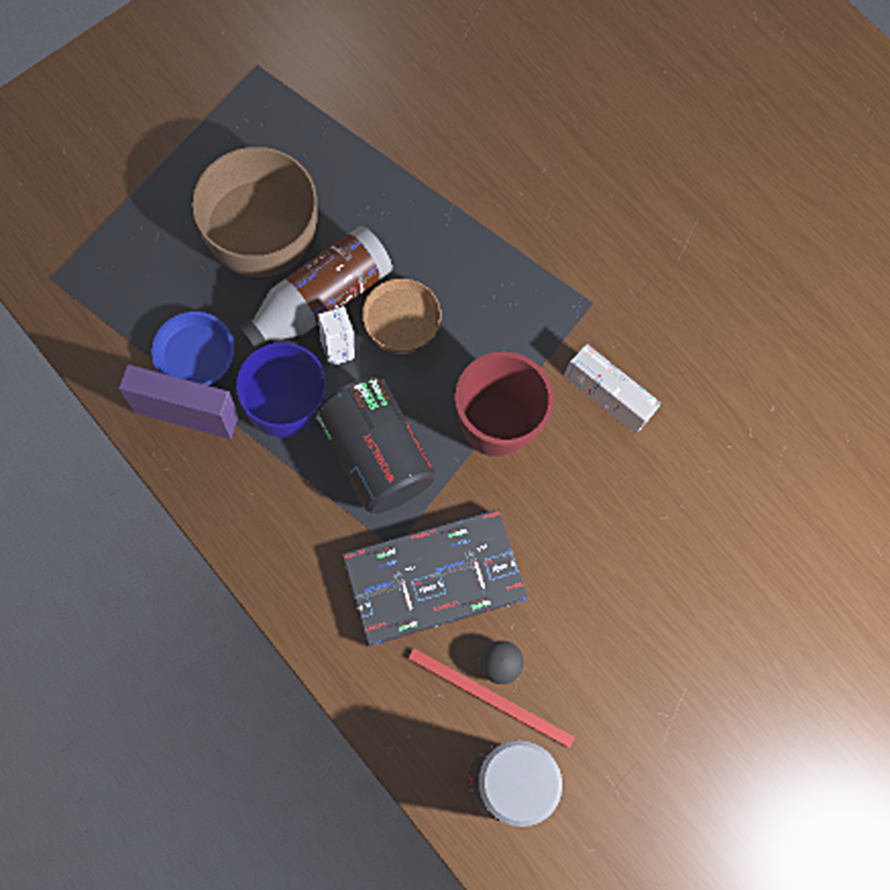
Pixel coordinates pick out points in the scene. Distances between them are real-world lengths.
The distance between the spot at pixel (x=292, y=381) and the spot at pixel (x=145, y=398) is 15 centimeters.
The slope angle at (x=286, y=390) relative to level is 0°.
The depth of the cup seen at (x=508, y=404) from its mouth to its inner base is 7 centimeters.
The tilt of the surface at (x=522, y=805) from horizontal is 0°.
